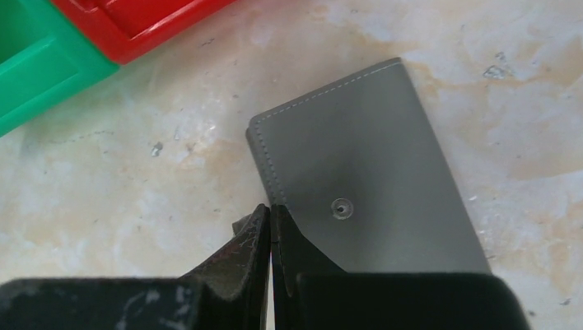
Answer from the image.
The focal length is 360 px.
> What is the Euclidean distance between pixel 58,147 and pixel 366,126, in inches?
approx 7.3 inches
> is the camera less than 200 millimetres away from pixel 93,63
Yes.
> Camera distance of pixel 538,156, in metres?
0.151 metres or so.
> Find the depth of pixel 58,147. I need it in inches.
About 8.4 inches from the camera.
